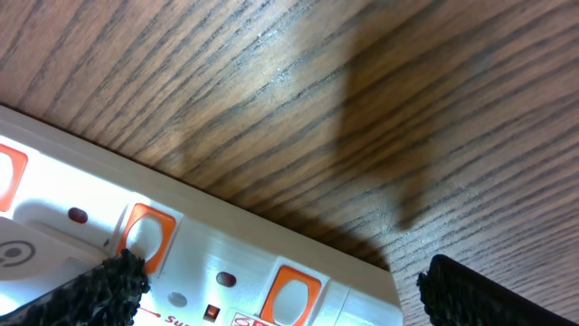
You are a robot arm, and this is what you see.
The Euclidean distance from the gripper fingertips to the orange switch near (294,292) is 0.011m.
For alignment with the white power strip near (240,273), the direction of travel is left.
